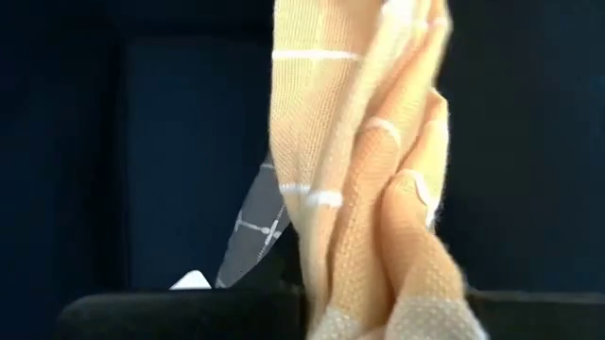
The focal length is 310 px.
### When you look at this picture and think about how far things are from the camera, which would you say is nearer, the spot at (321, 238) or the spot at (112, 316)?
The spot at (112, 316)

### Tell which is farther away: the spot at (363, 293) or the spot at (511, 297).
The spot at (363, 293)

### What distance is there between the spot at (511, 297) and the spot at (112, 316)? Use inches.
About 1.9 inches

